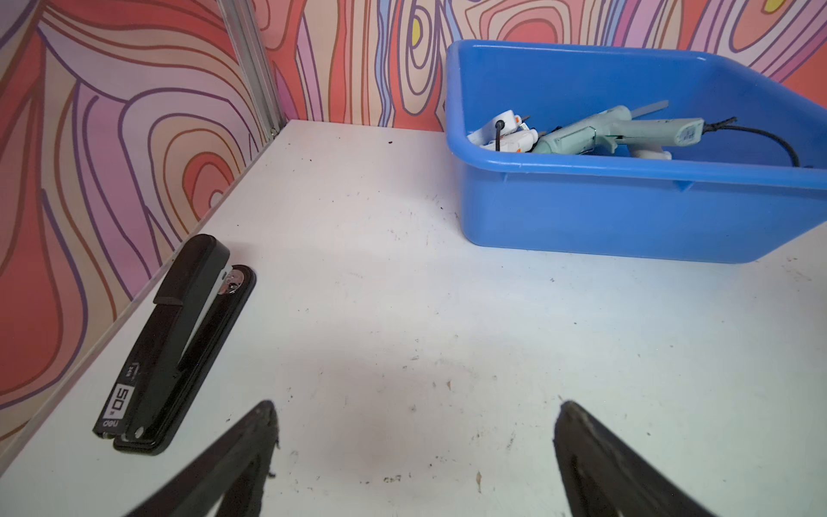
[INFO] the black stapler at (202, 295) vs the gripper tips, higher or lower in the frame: higher
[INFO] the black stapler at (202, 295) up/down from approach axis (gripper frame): 49 mm down
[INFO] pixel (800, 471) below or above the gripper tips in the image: below
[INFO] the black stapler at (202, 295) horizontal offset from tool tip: 176 mm to the left
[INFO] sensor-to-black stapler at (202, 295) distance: 239 mm
